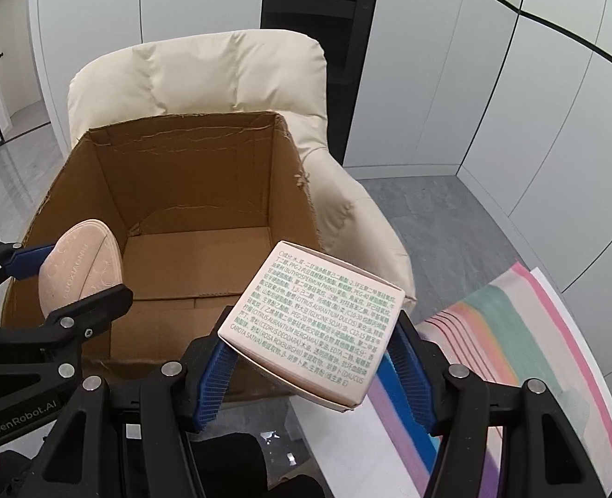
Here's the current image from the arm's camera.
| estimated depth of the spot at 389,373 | 317 mm |
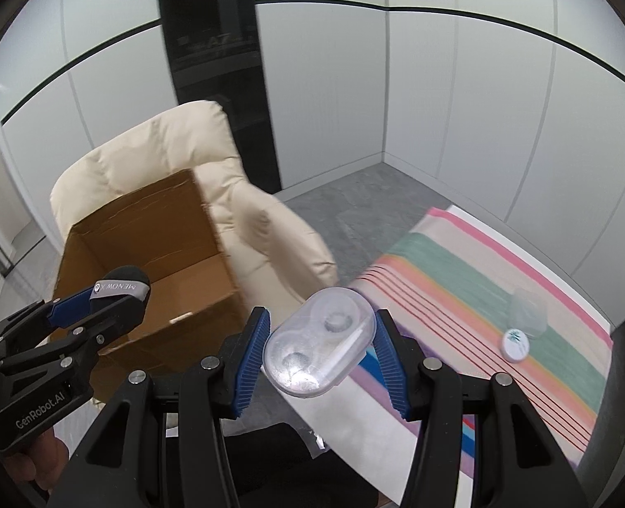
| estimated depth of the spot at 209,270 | 509 mm |
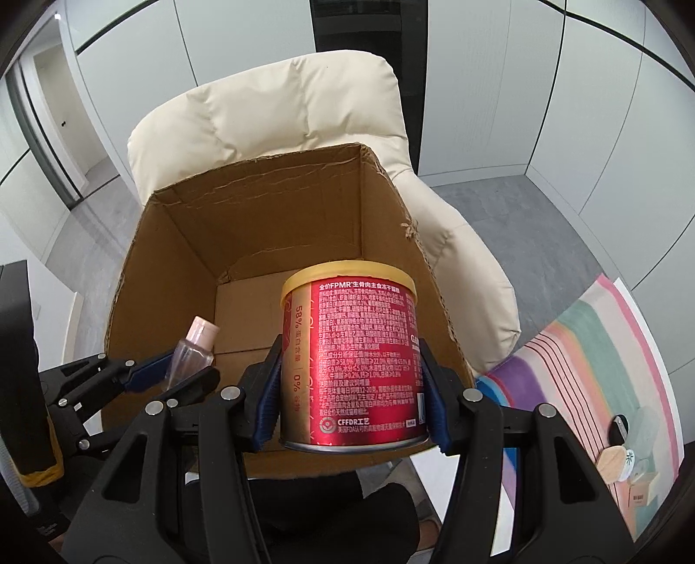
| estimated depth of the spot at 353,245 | 432 mm |
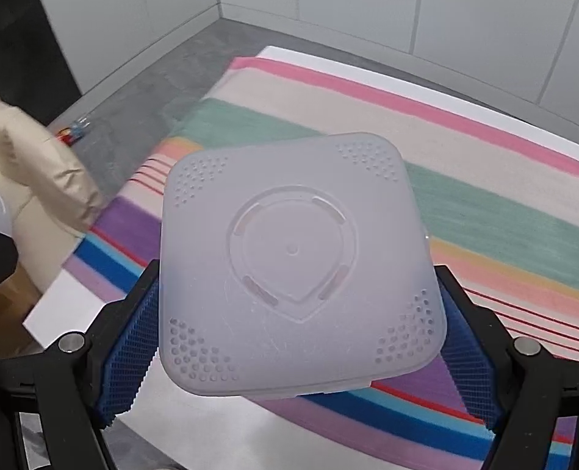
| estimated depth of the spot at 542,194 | 381 mm |
